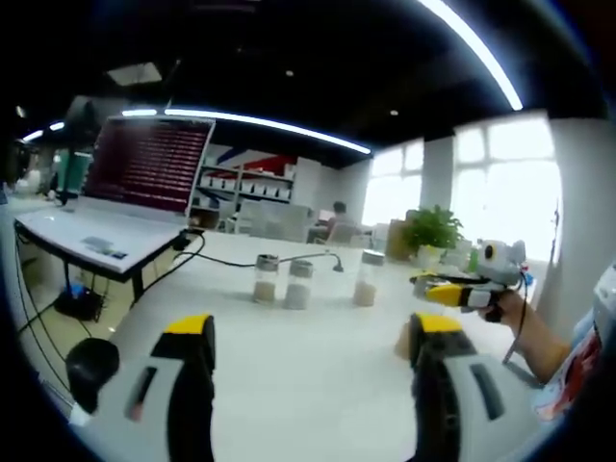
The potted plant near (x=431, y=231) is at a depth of 99cm.
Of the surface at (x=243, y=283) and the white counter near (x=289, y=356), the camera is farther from the surface at (x=243, y=283).
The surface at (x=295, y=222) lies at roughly 172cm from the camera.
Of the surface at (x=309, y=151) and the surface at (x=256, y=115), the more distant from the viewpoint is the surface at (x=309, y=151).
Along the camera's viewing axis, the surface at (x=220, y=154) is 482cm out.
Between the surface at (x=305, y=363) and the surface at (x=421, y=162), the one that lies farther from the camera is the surface at (x=421, y=162).
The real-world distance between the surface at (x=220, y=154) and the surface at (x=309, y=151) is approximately 251cm.
